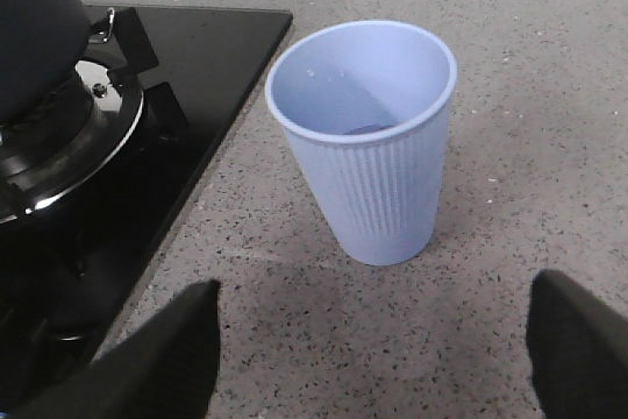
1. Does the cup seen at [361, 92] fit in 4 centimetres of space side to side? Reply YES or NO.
NO
